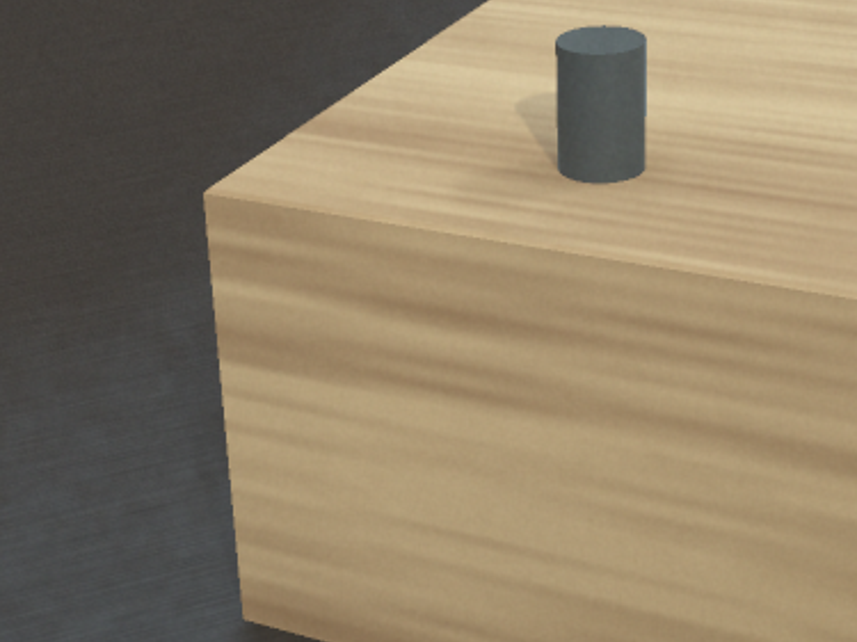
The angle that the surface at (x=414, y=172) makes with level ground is 0°.
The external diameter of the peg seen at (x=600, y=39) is 0.4 inches.
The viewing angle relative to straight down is 64°.
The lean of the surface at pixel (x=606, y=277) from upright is 0°.
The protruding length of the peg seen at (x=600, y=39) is 0.6 inches.
